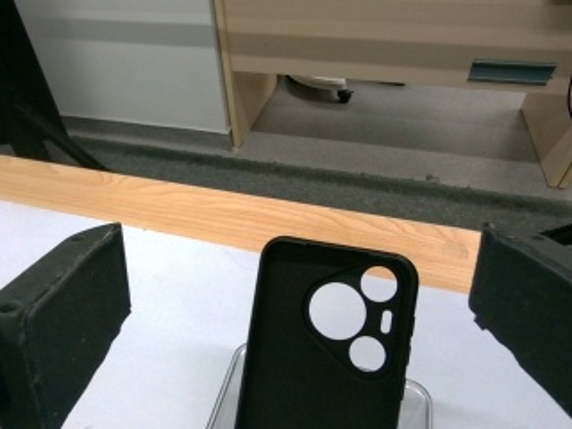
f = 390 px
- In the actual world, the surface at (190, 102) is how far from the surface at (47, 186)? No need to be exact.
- 43 inches
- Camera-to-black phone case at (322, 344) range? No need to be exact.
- 8 inches
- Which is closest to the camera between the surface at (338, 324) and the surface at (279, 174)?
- The surface at (338, 324)
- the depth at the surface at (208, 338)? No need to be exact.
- 11 inches
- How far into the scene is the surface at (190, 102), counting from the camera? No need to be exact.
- 59 inches
